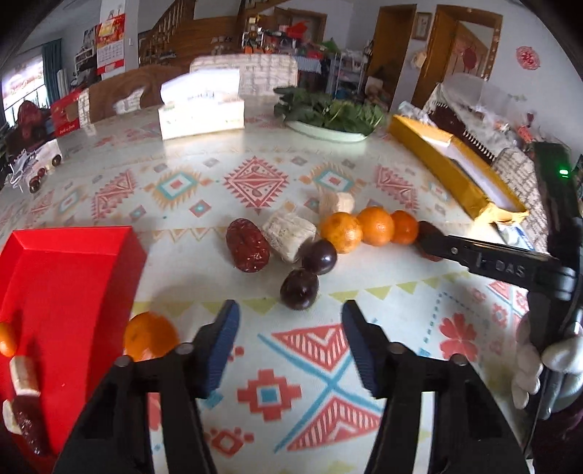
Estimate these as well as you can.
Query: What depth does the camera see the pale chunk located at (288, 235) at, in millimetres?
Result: The camera sees the pale chunk located at (288, 235) at a depth of 153 mm.
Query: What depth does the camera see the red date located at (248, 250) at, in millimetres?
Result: The camera sees the red date located at (248, 250) at a depth of 150 mm.
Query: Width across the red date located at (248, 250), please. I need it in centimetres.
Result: To fit around the red date located at (248, 250), the fingers should spread 2.6 cm.
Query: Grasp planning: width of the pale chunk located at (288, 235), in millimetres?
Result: For the pale chunk located at (288, 235), the width is 31 mm.
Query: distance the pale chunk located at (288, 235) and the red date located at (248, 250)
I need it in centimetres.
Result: From the pale chunk located at (288, 235) to the red date located at (248, 250) it is 2.9 cm.
